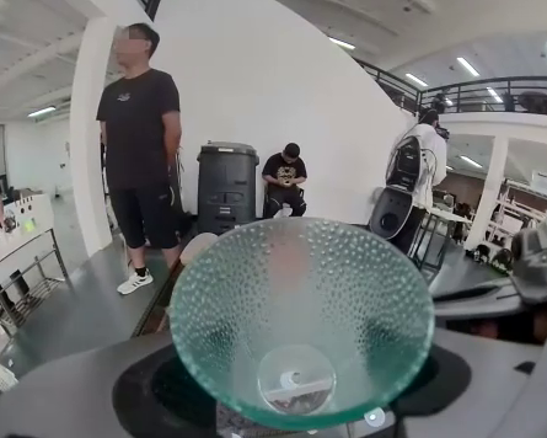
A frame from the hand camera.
(1) What is the direct line distance between the dark bin @ (225, 183) and point (242, 124)? No need to be exact. Use a full sentence.
Solution: The dark bin @ (225, 183) and point (242, 124) are 1.0 m apart.
(2) Need to know if the dark bin @ (225, 183) is further from the camera than point (197, 149).
Solution: No.
(3) From the camera's point of view, is point (125, 174) more than 0.5 m away?
Solution: Yes.
(4) Given point (173, 225) and point (242, 124), return the one farther from the camera. Use a full sentence.
Solution: Between point (173, 225) and point (242, 124), the one lying at greater depth is point (242, 124).
(5) Which object lies further away from the lens, point (289, 181) or point (316, 187)? Use a full sentence.
Solution: Of the two, point (289, 181) and point (316, 187), the farther is point (316, 187).
